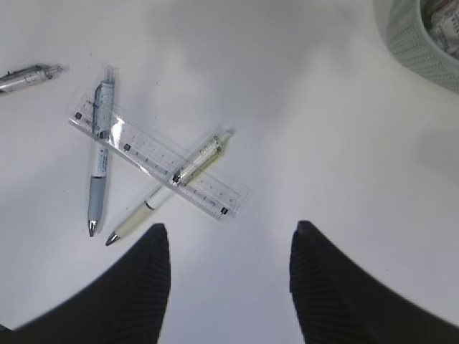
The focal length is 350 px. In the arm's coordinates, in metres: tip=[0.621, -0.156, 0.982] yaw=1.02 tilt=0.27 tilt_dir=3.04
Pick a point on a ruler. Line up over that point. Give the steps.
Ruler: at (155, 155)
Where the gripper would land: (249, 149)
Error right in the image ≈ -0.083 m
Error up in the image ≈ -0.006 m
Image right, in the arm's axes = (cos(yaw), sin(yaw)) = (cos(1.02), sin(1.02)) = (0.523, 0.852)
Image up, in the arm's axes = (-sin(yaw), cos(yaw)) = (-0.852, 0.523)
Move = error right · image right + error up · image up = -0.083 · (0.523, 0.852) + (-0.006) · (-0.852, 0.523) = (-0.038, -0.074) m
Target = tip + move = (0.621, -0.156) + (-0.038, -0.074) = (0.583, -0.230) m
Distance to move = √((-0.038)² + (-0.074)²) = 0.083 m
Lined up to begin with (within 0.02 m)? 0.083 ≥ 0.02, so no
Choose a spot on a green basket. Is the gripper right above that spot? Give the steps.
Green basket: at (412, 46)
Where the gripper would land: (249, 149)
Error right in the image ≈ 0.104 m
Error up in the image ≈ 0.078 m
Image right, in the arm's axes = (cos(yaw), sin(yaw)) = (cos(1.02), sin(1.02)) = (0.523, 0.852)
Image up, in the arm's axes = (-sin(yaw), cos(yaw)) = (-0.852, 0.523)
Move = error right · image right + error up · image up = 0.104 · (0.523, 0.852) + 0.078 · (-0.852, 0.523) = (-0.012, 0.129) m
Target = tip + move = (0.621, -0.156) + (-0.012, 0.129) = (0.609, -0.027) m
Distance to move = √((-0.012)² + 0.129²) = 0.130 m
Lined up (within 0.02 m)? 0.130 ≥ 0.02, so no
